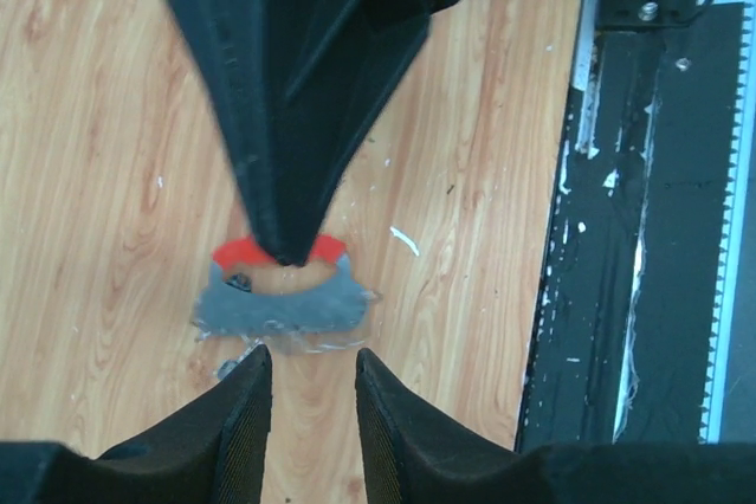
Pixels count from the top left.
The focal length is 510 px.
Input: How much reach is still needed along the approach axis to get level with the red strap, in mm?
Output: 243
Input: What lateral offset do the fingertips have to make up to be aligned with the red strap, in mm? Positive means right.
Output: -71
